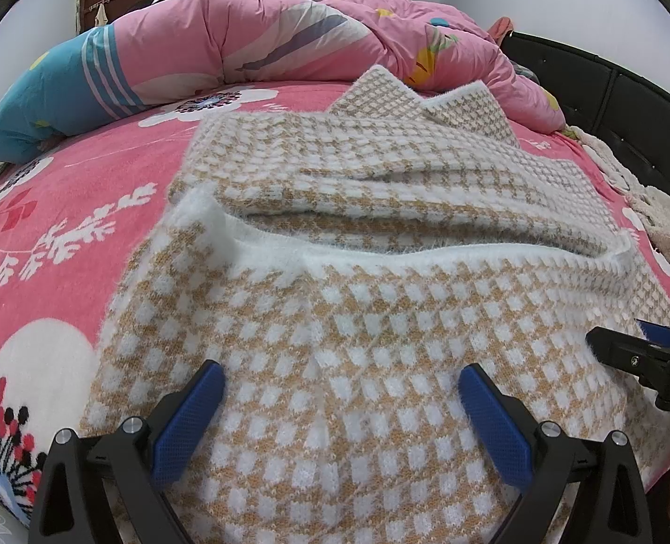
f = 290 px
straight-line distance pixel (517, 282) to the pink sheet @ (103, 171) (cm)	37.3
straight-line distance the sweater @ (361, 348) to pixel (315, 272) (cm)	3.8
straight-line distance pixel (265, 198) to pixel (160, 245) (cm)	5.5
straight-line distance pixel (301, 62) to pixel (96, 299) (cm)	59.7
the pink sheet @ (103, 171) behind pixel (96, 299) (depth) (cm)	10.5
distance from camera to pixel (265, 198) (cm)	13.3
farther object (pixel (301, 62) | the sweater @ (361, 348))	pixel (301, 62)
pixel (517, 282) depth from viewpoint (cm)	11.7
